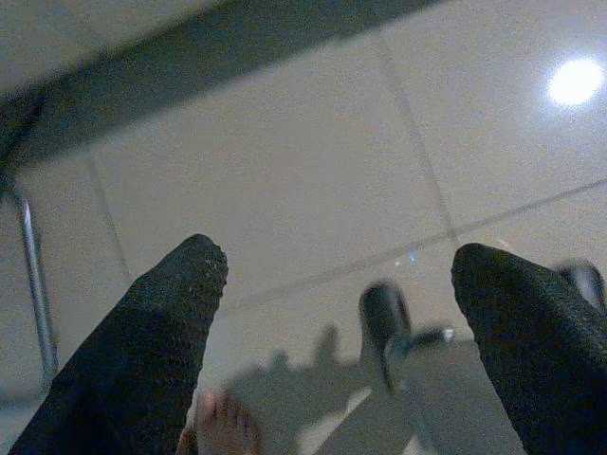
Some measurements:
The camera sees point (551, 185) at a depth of 60.6 cm.
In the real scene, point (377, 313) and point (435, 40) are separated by 46.6 cm, point to point.
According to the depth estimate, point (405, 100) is 64.5 cm from the camera.
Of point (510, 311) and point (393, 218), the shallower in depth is point (510, 311).
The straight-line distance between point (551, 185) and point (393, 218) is 25.3 cm.
